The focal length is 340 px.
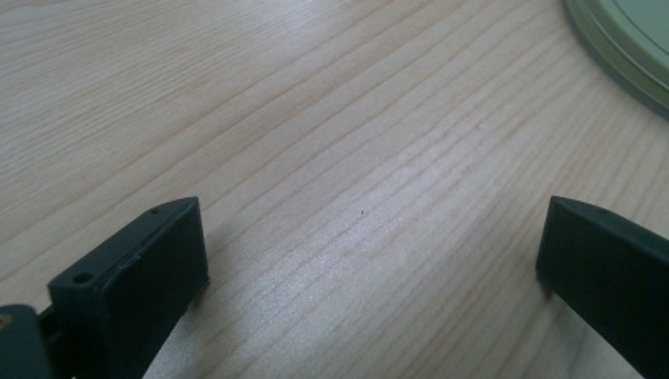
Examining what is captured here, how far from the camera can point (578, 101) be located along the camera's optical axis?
0.405 feet

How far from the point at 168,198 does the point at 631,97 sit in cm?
16.6

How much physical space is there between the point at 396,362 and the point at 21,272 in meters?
0.108

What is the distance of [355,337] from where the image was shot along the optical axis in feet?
0.295

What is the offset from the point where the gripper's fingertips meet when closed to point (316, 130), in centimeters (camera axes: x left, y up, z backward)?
(1.6, 2.8, -0.5)

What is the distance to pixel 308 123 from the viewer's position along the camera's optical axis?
11.9cm

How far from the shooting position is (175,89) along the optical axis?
12.7cm

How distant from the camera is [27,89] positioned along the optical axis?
0.127 meters

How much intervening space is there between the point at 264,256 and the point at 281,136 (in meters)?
0.042

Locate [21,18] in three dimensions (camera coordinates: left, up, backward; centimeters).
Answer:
(13.2, 7.2, -14.4)

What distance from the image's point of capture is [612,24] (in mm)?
129

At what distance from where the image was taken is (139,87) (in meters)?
0.127

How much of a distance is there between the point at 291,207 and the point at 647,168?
11.7cm

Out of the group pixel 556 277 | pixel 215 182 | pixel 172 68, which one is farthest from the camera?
pixel 172 68

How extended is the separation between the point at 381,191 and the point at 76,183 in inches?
3.85

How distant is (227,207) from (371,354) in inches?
2.32

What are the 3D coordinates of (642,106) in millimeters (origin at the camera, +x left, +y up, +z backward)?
(-111, 30, -122)

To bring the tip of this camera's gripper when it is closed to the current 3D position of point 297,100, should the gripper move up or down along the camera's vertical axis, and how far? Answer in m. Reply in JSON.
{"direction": "up", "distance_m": 0.040}

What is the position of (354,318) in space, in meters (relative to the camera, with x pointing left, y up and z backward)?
(-0.005, -0.035, -0.092)

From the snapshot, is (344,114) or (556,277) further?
(344,114)

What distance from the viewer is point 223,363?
8.7 cm

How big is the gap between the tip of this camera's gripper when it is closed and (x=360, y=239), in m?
0.014

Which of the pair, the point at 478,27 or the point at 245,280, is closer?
the point at 245,280

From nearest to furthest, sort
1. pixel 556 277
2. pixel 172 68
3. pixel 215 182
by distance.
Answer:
1. pixel 556 277
2. pixel 215 182
3. pixel 172 68

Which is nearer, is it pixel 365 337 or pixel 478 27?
pixel 365 337

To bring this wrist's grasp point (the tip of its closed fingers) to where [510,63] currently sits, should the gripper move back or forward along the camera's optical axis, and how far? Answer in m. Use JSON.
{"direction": "forward", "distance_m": 0.018}

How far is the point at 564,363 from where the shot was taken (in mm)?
87
